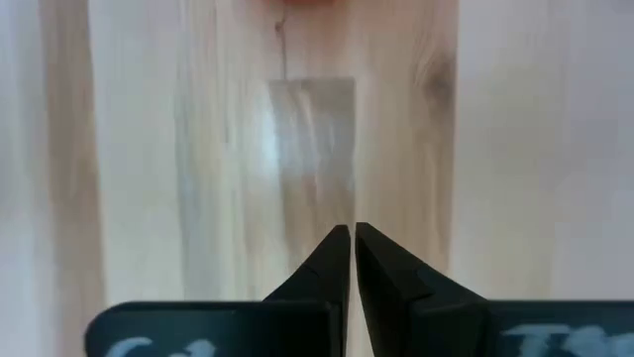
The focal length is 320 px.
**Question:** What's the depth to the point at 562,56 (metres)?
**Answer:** approx. 0.132m

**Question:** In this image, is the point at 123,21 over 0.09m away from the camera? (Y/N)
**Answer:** Y

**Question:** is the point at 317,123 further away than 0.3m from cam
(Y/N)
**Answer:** N

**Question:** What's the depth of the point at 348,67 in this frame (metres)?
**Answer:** approx. 0.144m

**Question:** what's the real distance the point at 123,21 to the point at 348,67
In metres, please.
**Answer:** approx. 0.113m

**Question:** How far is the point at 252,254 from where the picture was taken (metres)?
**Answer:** approx. 0.157m

